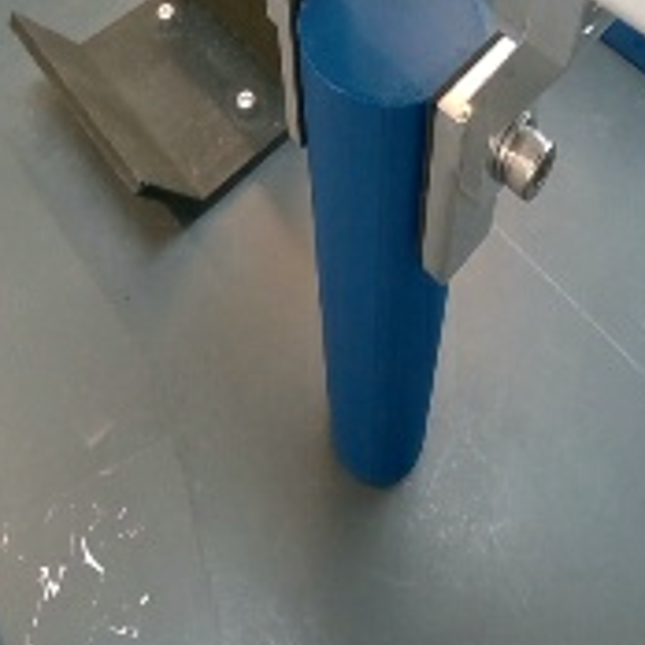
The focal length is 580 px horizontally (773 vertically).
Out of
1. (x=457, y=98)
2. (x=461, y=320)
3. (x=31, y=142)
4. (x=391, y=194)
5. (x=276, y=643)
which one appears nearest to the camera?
(x=457, y=98)

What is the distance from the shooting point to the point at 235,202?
0.964ft

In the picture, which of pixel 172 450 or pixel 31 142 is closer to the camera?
pixel 172 450

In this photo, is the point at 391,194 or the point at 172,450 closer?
the point at 391,194

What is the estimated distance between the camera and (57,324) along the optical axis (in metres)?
0.269

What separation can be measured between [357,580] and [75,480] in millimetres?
117

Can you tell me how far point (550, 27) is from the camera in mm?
92

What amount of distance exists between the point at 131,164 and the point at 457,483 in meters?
0.174

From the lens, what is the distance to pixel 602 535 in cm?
22.4

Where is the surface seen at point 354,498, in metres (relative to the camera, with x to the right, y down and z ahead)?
(0.013, 0.053, 0.234)

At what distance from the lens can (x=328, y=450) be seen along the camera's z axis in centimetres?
24.2

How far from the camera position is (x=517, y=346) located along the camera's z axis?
0.257 meters

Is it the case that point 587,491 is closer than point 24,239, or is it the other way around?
point 587,491

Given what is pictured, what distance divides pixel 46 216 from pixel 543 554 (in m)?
0.257

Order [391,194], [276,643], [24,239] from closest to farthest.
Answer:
[391,194], [276,643], [24,239]

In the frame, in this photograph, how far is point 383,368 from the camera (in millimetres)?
173

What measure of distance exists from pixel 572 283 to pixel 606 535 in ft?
0.294

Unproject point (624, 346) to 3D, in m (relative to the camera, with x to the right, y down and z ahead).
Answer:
(0.138, 0.008, 0.256)

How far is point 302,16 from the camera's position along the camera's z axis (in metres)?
0.122

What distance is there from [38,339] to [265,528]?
12.4cm

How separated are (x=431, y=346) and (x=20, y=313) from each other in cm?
19.6

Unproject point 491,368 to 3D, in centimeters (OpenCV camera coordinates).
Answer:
(7.5, 1.5, 25.3)

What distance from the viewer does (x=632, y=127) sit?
307 mm
